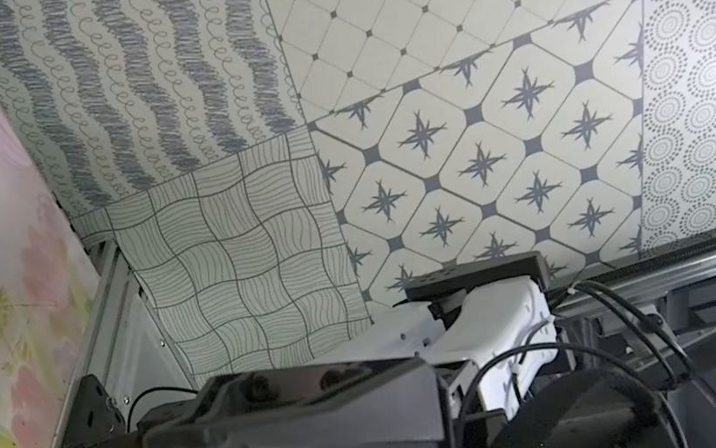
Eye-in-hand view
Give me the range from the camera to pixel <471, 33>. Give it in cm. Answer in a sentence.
From the lens, pixel <471, 33> is about 64.9 cm away.

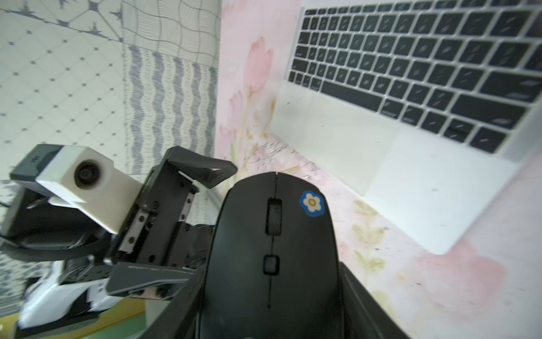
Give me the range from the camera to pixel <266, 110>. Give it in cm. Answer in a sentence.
From the lens, pixel <266, 110> is about 40.9 cm away.

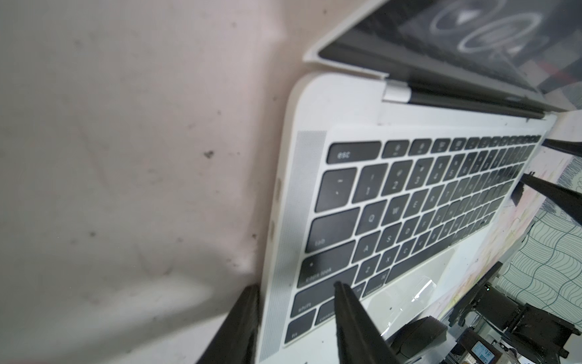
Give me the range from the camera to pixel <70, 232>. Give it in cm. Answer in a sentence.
From the lens, pixel <70, 232> is about 5.1 cm away.

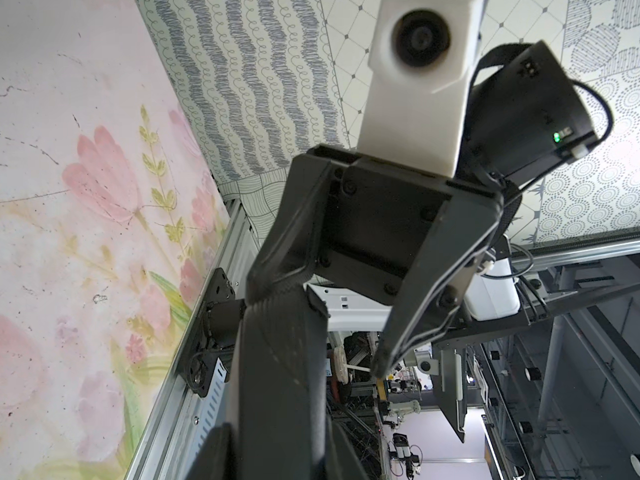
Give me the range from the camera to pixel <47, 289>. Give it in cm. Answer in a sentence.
From the lens, pixel <47, 289> is about 26.0 cm away.

